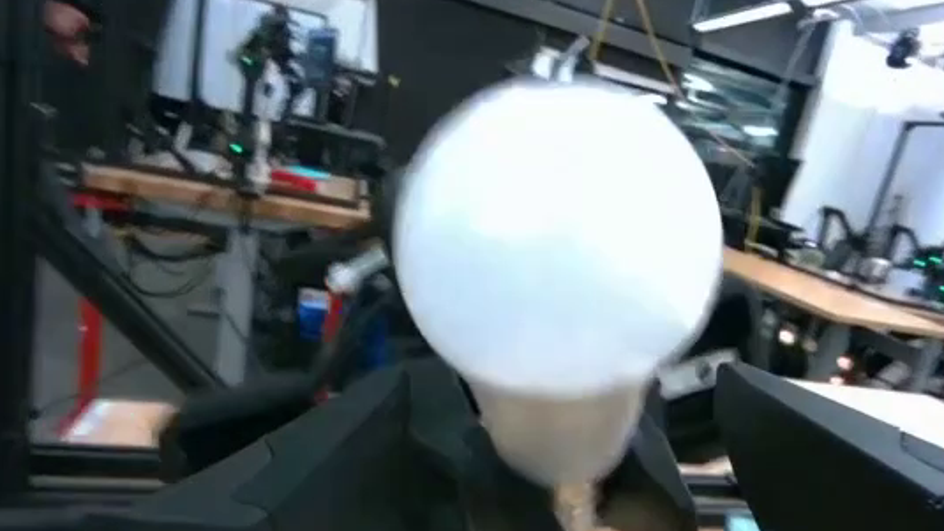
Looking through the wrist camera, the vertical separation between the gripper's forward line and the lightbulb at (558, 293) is 1.0 in up.
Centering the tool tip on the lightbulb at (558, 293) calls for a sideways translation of 0.2 in left.
